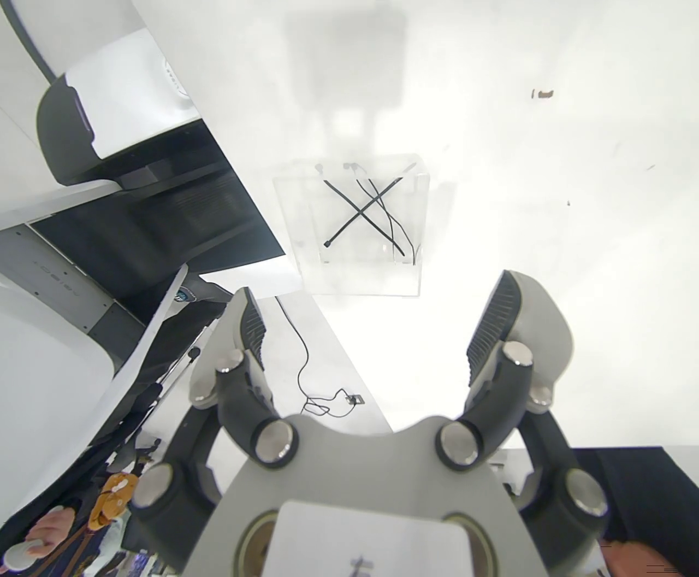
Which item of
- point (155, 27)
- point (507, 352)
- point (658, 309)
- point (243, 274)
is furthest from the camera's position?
point (243, 274)

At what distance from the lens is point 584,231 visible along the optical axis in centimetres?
18.8

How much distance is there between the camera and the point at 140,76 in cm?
41.7

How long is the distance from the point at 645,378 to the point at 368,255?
13.83 inches

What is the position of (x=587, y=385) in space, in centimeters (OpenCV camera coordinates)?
(26.5, 14.1, 29.7)

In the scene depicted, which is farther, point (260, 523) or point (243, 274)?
point (243, 274)

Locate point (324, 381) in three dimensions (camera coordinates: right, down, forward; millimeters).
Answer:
(-302, 728, 1582)

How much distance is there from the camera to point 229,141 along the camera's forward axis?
0.172 m

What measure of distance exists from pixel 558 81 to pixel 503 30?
0.042 m

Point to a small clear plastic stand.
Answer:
(306, 229)

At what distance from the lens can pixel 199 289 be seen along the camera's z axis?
0.690 meters

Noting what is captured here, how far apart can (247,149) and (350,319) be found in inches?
7.18

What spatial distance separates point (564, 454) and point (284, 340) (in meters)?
1.460

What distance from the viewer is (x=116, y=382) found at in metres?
0.290

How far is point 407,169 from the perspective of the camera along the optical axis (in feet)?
0.559

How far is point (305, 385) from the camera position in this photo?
1.622m

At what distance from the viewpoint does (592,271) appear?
207 millimetres

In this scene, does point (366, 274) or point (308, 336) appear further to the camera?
point (308, 336)

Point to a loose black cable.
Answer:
(299, 380)
